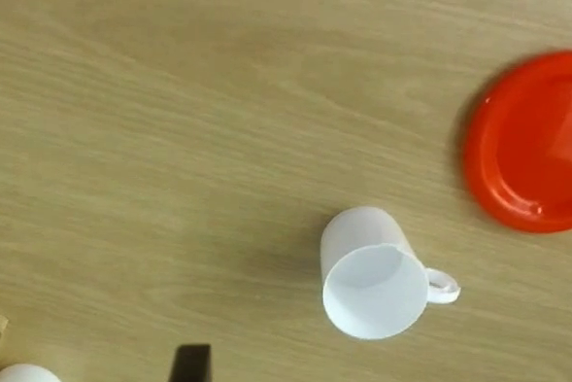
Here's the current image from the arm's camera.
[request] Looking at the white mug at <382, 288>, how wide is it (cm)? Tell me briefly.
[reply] Edge to edge, the white mug at <382, 288> spans 9.6 centimeters.
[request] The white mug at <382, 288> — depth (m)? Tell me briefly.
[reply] From the viewpoint of this photo, the white mug at <382, 288> is 0.496 meters away.
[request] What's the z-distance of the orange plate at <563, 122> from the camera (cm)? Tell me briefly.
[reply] In camera coordinates, the orange plate at <563, 122> has a depth of 51.9 centimeters.
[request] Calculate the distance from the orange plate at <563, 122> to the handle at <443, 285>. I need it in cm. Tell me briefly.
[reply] The orange plate at <563, 122> and the handle at <443, 285> are 14.6 centimeters apart.
